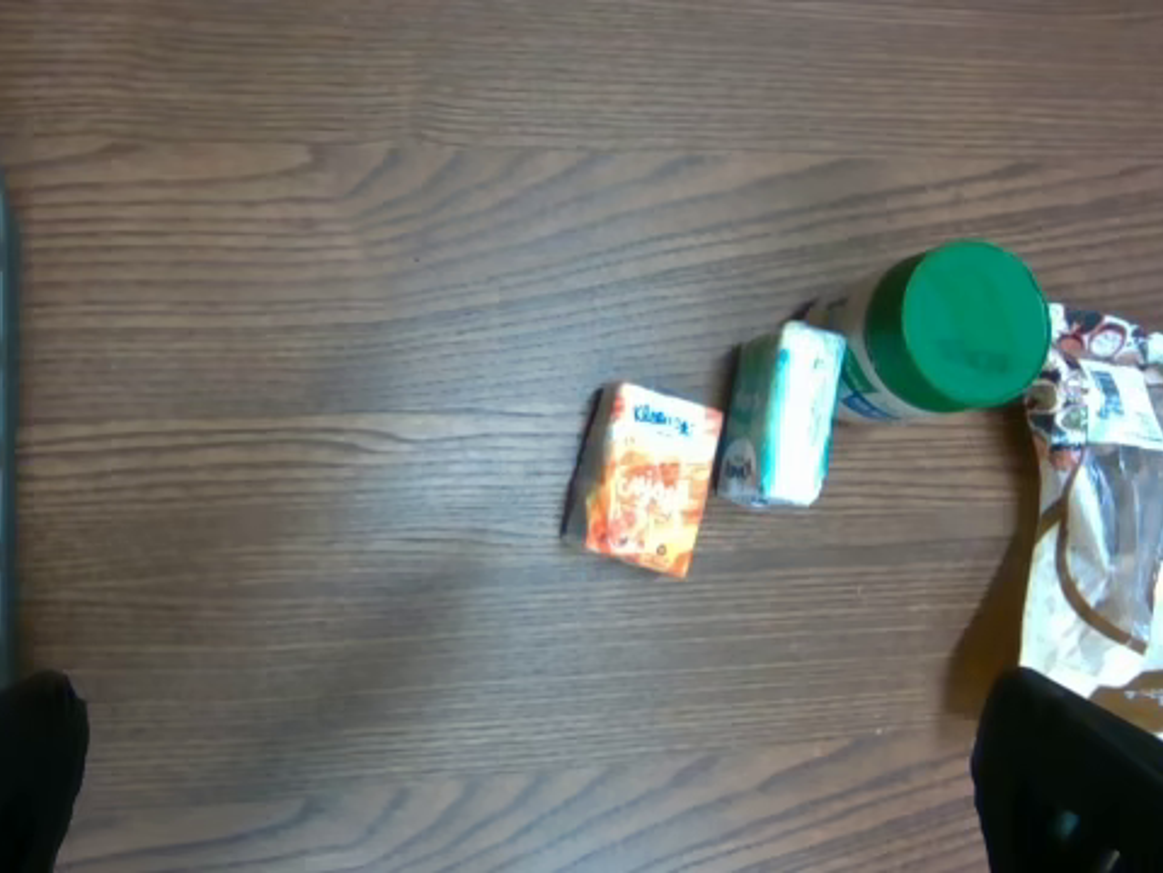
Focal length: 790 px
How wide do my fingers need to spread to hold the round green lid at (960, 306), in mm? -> 70 millimetres
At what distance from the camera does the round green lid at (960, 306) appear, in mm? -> 302 millimetres
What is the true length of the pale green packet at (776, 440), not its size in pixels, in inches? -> 3.0 inches
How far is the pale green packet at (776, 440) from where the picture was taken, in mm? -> 323 millimetres
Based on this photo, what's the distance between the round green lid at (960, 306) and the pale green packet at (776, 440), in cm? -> 8.5 centimetres
